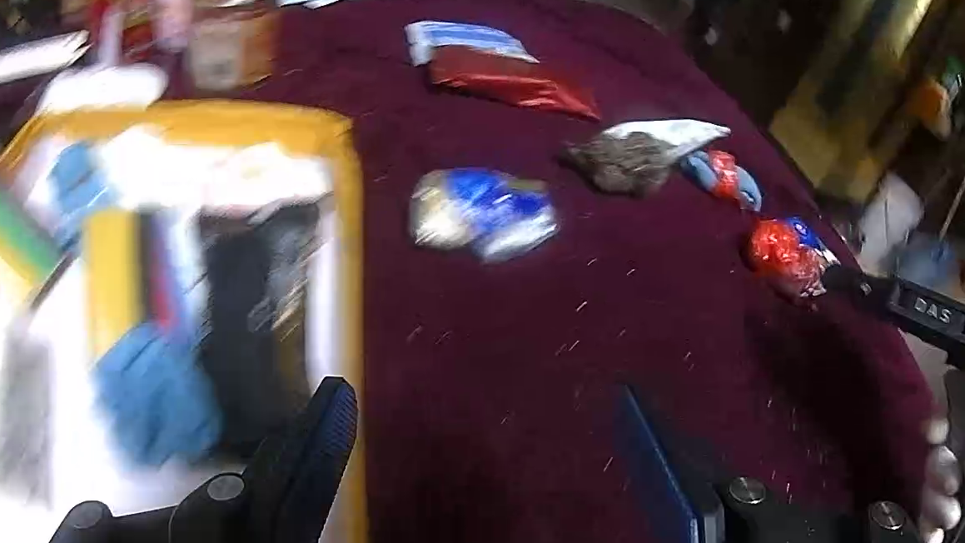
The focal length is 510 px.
How big is the blue-white packet at (x=484, y=215) along its longest side, in cm? Answer in a sentence. Answer: The span of the blue-white packet at (x=484, y=215) along its longest direction is 9.5 cm.
Point to the yellow tray, then give the depth in cm. Answer: (x=351, y=278), 22.3 cm
Locate a blue cloth with one point. Answer: (x=153, y=393)
